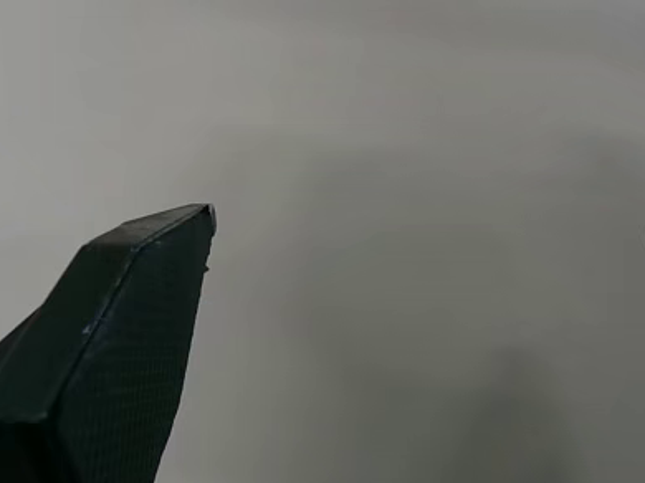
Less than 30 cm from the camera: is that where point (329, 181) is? yes
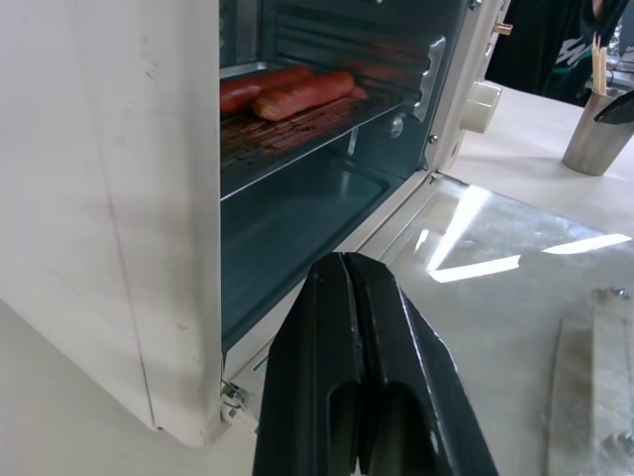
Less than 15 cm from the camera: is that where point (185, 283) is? yes
